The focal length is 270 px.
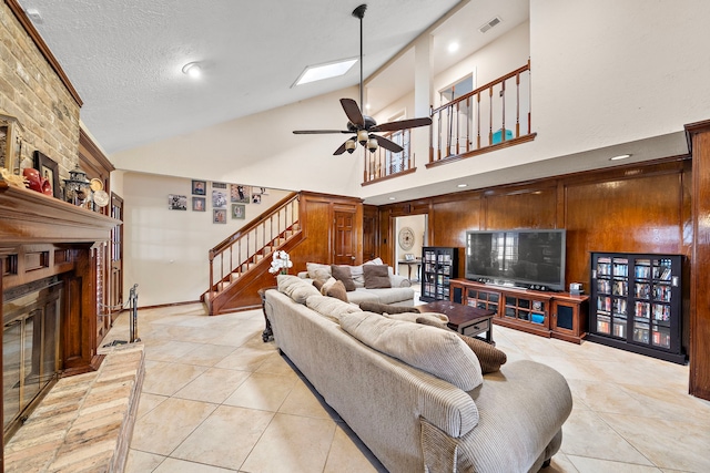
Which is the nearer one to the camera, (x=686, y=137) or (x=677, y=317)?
(x=686, y=137)

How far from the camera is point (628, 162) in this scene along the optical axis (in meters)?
3.15

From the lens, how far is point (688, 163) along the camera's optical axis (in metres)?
2.95

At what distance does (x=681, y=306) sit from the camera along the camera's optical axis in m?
2.94

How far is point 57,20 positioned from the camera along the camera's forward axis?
1.42m

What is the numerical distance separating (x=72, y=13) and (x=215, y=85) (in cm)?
151

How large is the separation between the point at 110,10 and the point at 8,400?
2.15 metres

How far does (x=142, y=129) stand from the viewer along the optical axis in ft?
10.5

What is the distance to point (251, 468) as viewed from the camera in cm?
151

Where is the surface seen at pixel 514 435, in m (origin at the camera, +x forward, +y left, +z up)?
(1.07, -0.63, -0.79)

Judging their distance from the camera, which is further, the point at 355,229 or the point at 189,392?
the point at 355,229

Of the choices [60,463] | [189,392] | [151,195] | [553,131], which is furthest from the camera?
[151,195]

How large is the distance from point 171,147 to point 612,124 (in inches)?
221

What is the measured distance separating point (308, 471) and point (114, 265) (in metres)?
4.49

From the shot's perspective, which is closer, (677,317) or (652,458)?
(652,458)

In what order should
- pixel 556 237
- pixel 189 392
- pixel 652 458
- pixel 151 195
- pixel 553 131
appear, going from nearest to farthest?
pixel 652 458
pixel 189 392
pixel 553 131
pixel 556 237
pixel 151 195

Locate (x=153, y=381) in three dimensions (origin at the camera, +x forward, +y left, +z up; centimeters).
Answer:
(241, 180, -130)

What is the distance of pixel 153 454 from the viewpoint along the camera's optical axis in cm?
161

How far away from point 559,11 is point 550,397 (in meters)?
3.64

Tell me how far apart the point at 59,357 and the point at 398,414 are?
271 cm

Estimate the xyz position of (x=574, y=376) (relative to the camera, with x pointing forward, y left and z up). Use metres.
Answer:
(2.58, -2.10, -1.34)

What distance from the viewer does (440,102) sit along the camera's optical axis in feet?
19.7

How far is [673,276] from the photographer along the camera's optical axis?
289 centimetres
